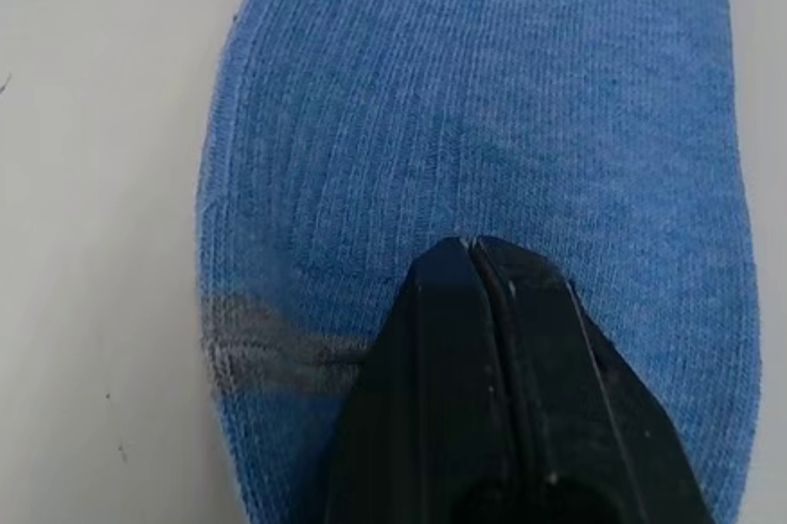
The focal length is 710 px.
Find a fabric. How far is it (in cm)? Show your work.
Pixel: (482, 38)
Endpoints: (202, 180), (743, 196)
Apparent size = sqrt((743 - 202)^2 + (196 - 180)^2) = 541 px
Physical size ≈ 7.7 cm
Distance = focal length * physical size / apparent size = 710 * 7.7 / 541 = 10.1 cm
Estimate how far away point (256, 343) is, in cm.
8.2
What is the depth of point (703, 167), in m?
0.103
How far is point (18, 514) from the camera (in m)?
0.089
